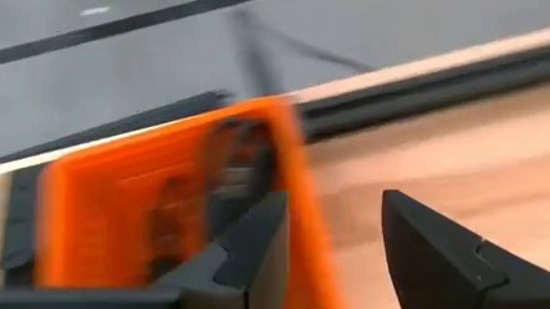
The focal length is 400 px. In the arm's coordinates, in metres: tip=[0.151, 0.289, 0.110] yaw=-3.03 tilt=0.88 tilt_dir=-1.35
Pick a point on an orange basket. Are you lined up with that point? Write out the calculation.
Orange basket: pixel (103, 181)
Spot straight below the gripper: (352, 289)
Offset right in the image: about -0.117 m
Offset up in the image: about 0.043 m
Image right, in the arm's axes = (cos(yaw), sin(yaw)) = (cos(-3.03), sin(-3.03)) = (-0.994, -0.111)
Image up, in the arm's axes = (-sin(yaw), cos(yaw)) = (0.111, -0.994)
Move = offset right * image right + offset up * image up = -0.117 * (-0.994, -0.111) + 0.043 * (0.111, -0.994) = (0.121, -0.030) m
New position = tip + move = (0.151, 0.289) + (0.121, -0.030) = (0.272, 0.259) m
Distance to move = sqrt(0.121^2 + (-0.030)^2) = 0.125 m
Lined up (within 0.02 m)? 0.125 >= 0.02, so no
